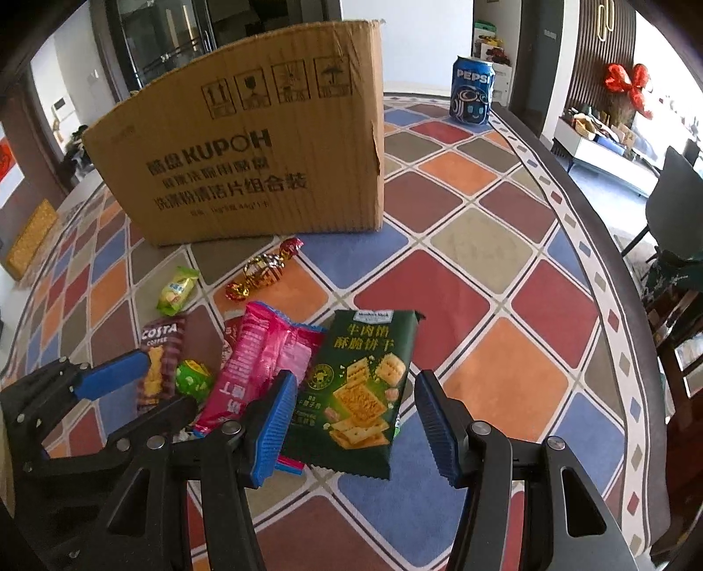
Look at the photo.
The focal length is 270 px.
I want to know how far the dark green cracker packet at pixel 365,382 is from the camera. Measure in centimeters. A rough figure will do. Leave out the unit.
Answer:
11
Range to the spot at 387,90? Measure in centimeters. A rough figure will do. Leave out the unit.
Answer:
43
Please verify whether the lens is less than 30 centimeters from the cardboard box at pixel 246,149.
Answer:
yes
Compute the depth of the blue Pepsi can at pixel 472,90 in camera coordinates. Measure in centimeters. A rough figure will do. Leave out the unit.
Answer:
26
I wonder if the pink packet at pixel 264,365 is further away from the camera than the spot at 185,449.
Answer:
yes
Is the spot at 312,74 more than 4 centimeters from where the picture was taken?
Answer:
yes
